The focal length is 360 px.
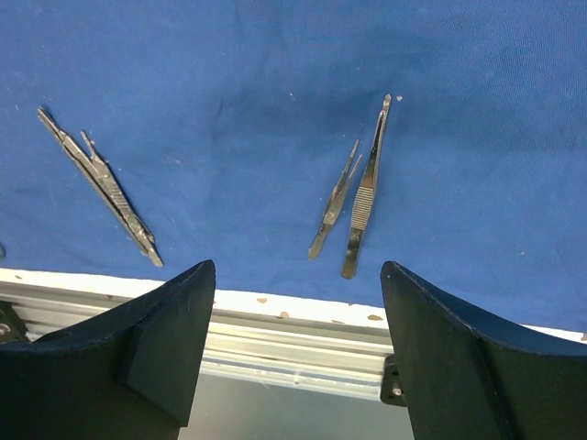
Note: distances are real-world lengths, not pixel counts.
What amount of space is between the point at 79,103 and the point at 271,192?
13.1cm

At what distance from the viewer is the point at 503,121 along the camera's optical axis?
183mm

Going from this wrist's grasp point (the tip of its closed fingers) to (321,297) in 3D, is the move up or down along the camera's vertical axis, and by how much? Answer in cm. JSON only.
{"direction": "down", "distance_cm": 4.0}

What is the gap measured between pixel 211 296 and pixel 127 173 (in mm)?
150

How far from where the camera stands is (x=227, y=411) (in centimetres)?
44.4

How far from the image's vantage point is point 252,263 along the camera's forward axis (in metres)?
0.283

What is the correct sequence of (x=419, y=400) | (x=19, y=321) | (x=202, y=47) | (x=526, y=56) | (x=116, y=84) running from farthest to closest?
(x=19, y=321)
(x=116, y=84)
(x=202, y=47)
(x=526, y=56)
(x=419, y=400)

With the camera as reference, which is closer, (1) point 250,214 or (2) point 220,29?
(2) point 220,29

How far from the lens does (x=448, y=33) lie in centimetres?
16.4

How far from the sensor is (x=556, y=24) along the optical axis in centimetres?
15.4

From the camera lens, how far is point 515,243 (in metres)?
0.224

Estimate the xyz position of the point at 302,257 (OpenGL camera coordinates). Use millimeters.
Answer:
(1, -23, -269)

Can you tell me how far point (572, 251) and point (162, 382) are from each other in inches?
9.40

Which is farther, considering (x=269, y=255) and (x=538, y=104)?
(x=269, y=255)

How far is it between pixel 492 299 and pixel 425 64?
6.67 inches

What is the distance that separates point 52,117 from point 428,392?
26.4 cm

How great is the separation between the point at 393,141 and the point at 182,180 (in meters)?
0.140

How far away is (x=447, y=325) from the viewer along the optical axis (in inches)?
3.26

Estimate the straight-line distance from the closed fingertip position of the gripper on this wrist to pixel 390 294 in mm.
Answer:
39

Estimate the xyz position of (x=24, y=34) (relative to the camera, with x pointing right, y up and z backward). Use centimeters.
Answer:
(-15.8, 10.9, -20.4)

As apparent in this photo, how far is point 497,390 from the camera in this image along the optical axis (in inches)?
2.43

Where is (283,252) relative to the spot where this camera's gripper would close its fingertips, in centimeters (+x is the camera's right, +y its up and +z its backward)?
(-1.1, -0.2, -12.1)

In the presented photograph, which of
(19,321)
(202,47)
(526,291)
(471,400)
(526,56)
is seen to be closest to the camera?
(471,400)

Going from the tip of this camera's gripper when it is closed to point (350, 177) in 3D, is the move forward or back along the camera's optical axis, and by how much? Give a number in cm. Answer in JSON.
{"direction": "forward", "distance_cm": 7.2}

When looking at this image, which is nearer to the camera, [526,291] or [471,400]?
[471,400]

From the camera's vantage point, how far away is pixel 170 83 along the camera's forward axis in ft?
0.666

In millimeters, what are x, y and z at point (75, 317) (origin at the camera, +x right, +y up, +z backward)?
(-244, -99, -386)
